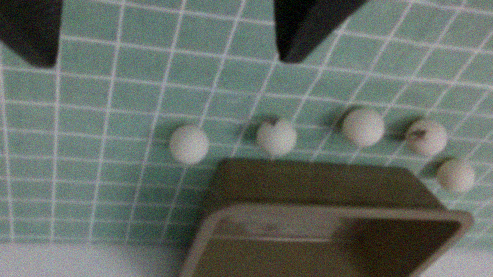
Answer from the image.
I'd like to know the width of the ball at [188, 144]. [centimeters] 4.0 cm.
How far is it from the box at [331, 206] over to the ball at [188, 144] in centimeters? 15.7 cm.
